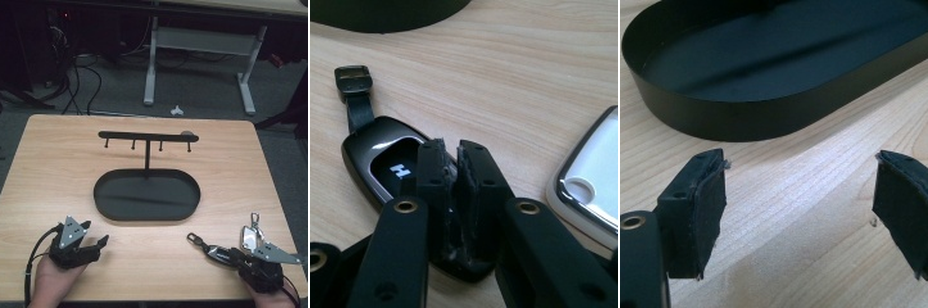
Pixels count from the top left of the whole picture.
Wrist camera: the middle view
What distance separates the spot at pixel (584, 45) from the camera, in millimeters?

200

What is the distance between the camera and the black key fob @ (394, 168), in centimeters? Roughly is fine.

12

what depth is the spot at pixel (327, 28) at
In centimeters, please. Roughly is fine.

20

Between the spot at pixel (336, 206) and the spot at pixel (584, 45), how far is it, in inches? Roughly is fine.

7

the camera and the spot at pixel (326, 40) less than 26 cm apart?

yes

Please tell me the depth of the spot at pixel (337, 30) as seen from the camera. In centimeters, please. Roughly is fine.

20

